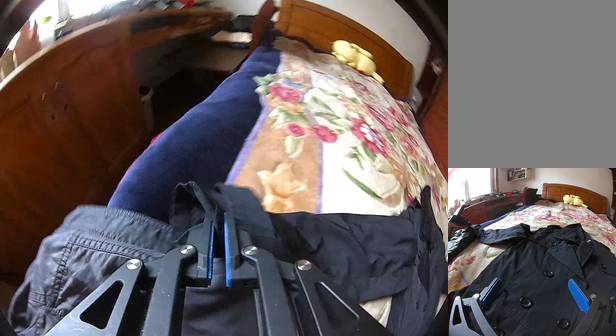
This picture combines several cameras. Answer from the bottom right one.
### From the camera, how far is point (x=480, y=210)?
It's about 81.5 cm away.

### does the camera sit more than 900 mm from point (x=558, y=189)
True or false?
True.

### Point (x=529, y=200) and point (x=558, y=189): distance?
About 82.5 cm, straight-line.

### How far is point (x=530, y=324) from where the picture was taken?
Maybe 9.0 cm.

